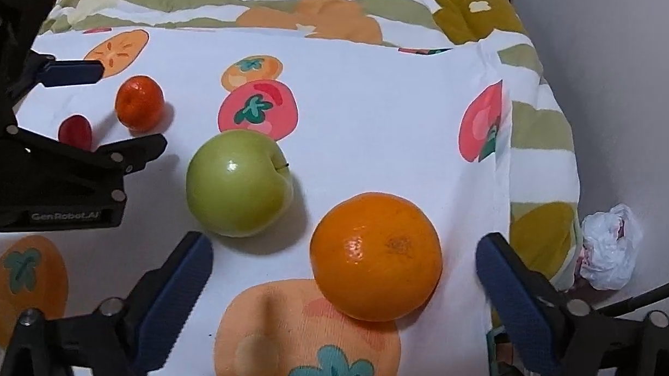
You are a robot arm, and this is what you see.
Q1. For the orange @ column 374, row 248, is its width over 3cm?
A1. Yes

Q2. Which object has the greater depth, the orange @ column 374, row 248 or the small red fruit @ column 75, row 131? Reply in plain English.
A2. My answer is the small red fruit.

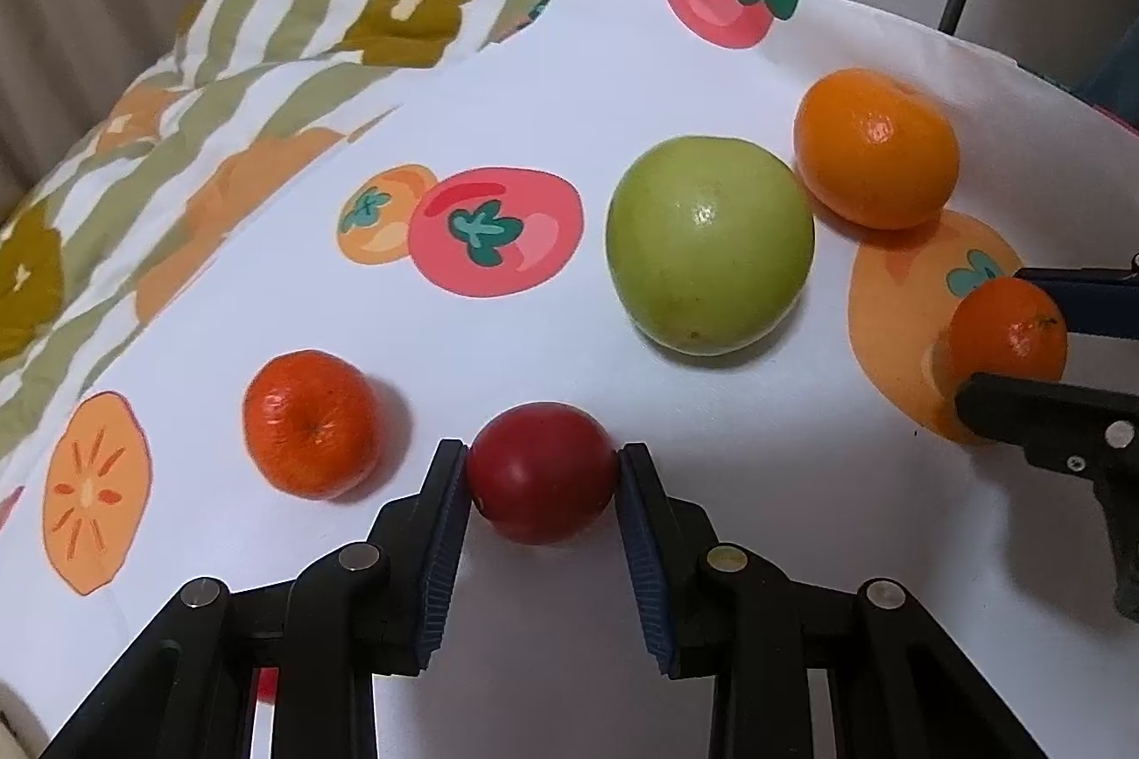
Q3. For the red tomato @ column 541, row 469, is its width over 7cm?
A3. No

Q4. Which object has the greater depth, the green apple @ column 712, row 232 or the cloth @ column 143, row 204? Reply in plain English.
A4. My answer is the cloth.

